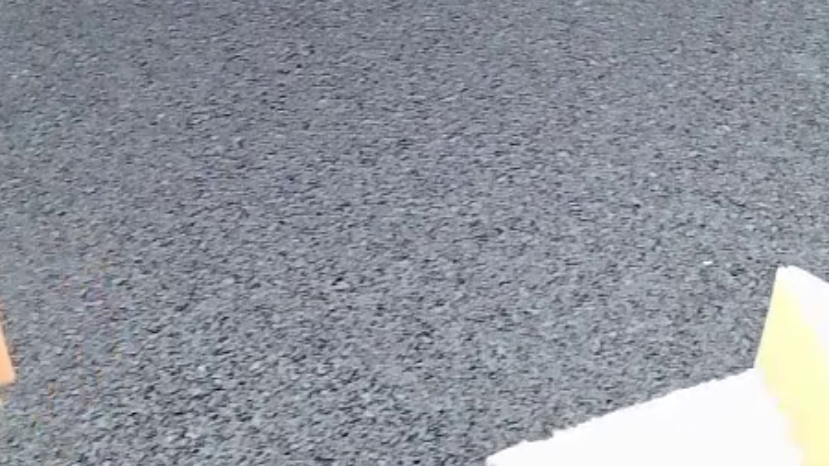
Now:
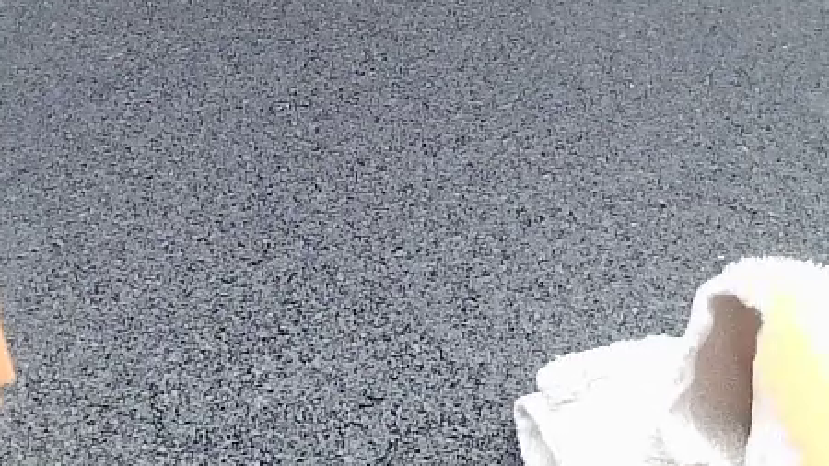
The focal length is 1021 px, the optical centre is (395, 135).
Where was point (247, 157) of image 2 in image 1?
[165, 183]
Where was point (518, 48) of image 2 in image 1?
[461, 27]
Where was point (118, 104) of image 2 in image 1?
[23, 130]
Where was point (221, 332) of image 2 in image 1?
[148, 395]
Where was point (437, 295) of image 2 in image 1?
[386, 333]
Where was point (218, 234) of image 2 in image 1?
[137, 279]
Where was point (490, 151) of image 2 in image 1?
[437, 155]
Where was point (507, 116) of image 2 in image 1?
[453, 111]
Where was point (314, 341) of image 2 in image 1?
[250, 399]
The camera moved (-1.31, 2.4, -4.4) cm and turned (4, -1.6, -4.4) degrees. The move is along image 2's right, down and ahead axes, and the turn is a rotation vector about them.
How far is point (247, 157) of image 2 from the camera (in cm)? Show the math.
Same point in image 1: (165, 183)
Lens distortion: small
With the camera's turn undone = (165, 183) rotated by (-4, 1.6, 4.4) degrees = (188, 237)
Disparity in y = 237 - 157 = 80 px
Pixels from centre = 237 - 135 = 102 px
Depth = (focal length * move down - pixels from centre * move ahead) / disparity = (1021 * 2.4 - 102 * (-4.4)) / 80 = (2450.4 - (-448.8)) / 80 = 2899.2 / 80 = 36.2 cm
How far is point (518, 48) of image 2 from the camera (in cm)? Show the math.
Same point in image 1: (461, 27)
Lens distortion: small
With the camera's turn undone = (461, 27) rotated by (-4, 1.6, 4.4) degrees = (495, 105)
Disparity in y = 105 - 48 = 57 px
Pixels from centre = 105 - 135 = -30 px
Depth = (focal length * move down - pixels from centre * move ahead) / disparity = (1021 * 2.4 - (-30) * (-4.4)) / 57 = (2450.4 - 132) / 57 = 2318.4 / 57 = 40.7 cm
